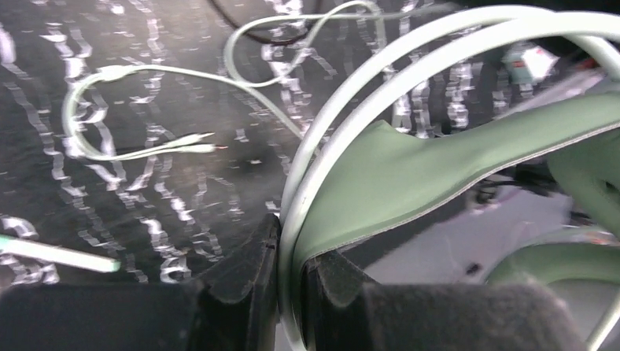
(1) Who is nearer to the camera, pixel (352, 260) or pixel (27, 102)? Reply in plain English.
Solution: That's pixel (27, 102).
(2) please estimate depth for pixel (171, 156)
Reply in plain English.
Solution: 34.8 cm, roughly.
(3) Find the depth of pixel (127, 214). Reply in plain English.
Solution: Depth: 34.1 cm.
(4) Give me the range from the camera to pixel (485, 41). Reply in plain English.
Solution: I'd estimate 10.2 cm.
(5) Who's farther from the camera here, pixel (360, 144) or pixel (35, 193)? Reply in plain English.
Solution: Looks like pixel (35, 193).
(6) How far is pixel (127, 214) from pixel (27, 102)? Reply in plain English.
Solution: Just about 13.2 cm.
(7) What's the straight distance from pixel (35, 193) over to pixel (352, 260)? Reply in plain English.
Solution: Around 38.5 cm, point to point.
